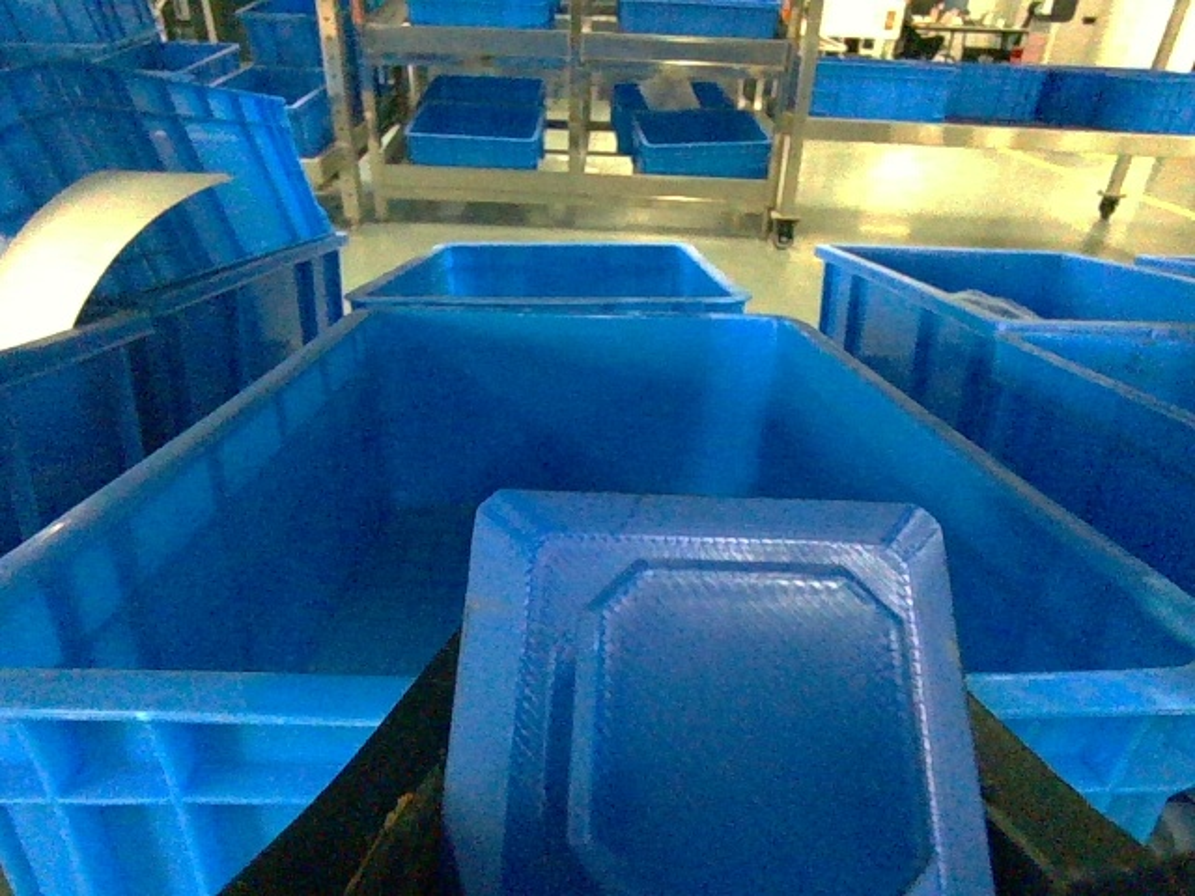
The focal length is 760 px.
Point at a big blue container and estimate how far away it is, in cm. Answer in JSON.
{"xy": [180, 583], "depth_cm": 26.6}
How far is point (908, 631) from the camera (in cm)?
6.6
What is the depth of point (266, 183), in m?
0.760
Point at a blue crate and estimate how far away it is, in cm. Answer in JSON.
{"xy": [478, 275], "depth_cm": 95.8}
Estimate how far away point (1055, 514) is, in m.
0.251
